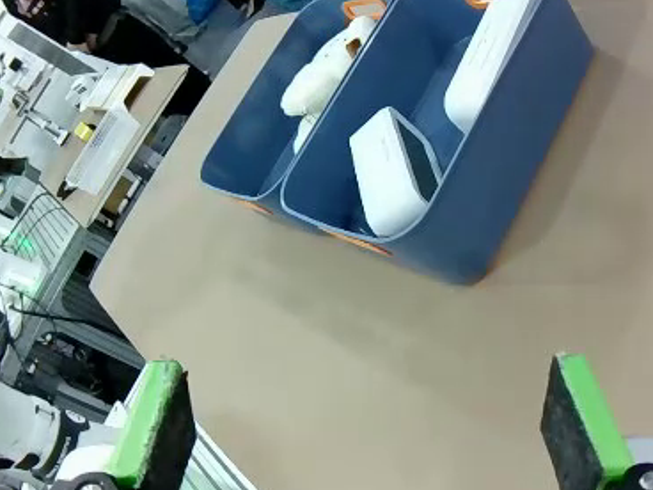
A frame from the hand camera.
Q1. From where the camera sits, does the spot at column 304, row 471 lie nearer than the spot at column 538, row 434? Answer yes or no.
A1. No.

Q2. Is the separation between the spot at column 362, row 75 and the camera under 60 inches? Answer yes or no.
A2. Yes.

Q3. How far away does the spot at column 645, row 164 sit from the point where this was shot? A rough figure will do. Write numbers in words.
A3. Seventeen inches.

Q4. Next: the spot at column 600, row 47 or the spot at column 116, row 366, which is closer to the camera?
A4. The spot at column 600, row 47.

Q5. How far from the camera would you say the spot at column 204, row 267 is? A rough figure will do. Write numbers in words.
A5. Thirty-three inches.

